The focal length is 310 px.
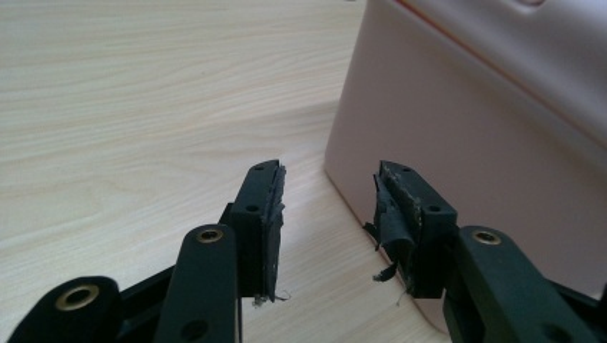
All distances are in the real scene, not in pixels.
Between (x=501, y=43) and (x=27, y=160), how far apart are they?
0.26 meters

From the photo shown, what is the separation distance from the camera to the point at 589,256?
0.311 feet

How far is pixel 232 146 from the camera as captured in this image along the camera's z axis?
0.23 m

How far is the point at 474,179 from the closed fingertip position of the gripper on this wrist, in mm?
58

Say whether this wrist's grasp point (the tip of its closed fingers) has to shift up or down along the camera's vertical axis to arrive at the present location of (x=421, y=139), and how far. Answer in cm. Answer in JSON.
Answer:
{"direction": "up", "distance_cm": 2.1}

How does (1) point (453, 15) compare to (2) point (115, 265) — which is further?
(2) point (115, 265)

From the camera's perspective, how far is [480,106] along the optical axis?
0.359 feet

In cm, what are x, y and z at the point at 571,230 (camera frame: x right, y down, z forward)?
(8.4, 1.9, 9.6)

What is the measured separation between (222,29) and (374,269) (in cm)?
30.6

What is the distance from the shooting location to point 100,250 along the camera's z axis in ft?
0.55

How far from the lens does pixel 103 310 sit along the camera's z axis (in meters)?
0.05

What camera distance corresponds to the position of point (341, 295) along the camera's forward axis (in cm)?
17.3

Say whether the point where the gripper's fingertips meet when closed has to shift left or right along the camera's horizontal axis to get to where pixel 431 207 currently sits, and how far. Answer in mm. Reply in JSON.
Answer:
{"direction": "right", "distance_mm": 21}

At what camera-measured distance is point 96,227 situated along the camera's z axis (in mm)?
175

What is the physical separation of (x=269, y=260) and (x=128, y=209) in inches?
5.70

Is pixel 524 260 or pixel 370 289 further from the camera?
pixel 370 289

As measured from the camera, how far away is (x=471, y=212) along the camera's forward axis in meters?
0.13

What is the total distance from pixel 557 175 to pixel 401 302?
0.11 meters

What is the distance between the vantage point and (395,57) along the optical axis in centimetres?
13.9

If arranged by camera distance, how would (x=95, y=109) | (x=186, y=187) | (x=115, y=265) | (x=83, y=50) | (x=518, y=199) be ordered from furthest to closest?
(x=83, y=50), (x=95, y=109), (x=186, y=187), (x=115, y=265), (x=518, y=199)

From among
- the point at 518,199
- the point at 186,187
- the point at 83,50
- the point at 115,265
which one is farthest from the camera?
the point at 83,50

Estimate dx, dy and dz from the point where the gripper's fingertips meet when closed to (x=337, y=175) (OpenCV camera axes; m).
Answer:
(0.014, -0.004, 0.102)

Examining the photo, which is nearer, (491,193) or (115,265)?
(491,193)

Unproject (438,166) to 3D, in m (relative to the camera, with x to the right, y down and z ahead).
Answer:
(0.060, -0.002, 0.135)

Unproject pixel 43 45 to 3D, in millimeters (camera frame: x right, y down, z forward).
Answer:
(-232, -113, 276)

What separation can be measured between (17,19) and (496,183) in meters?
0.42
